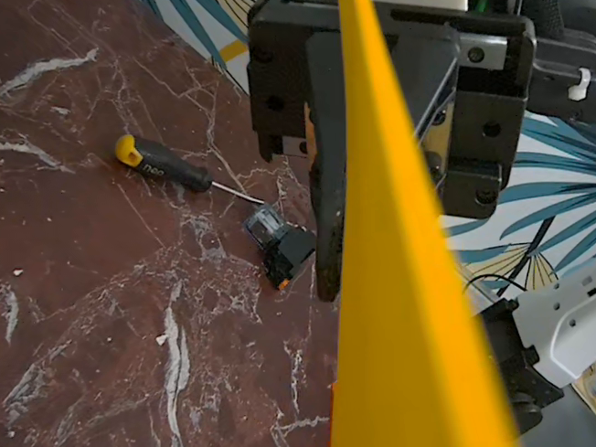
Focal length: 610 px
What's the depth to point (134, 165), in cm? 51.7 cm
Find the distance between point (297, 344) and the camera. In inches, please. 21.3 in
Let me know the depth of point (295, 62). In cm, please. 21.6 cm
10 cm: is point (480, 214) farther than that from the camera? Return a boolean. true
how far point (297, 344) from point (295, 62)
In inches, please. 14.1 in
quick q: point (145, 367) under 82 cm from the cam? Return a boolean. true
